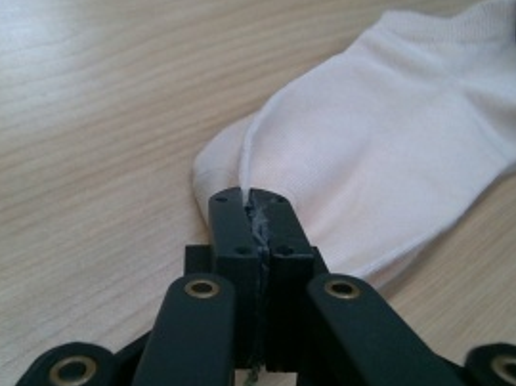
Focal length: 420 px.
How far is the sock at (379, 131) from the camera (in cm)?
17.4
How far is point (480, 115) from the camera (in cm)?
18.5
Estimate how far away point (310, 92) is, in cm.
17.0
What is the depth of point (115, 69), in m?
0.17
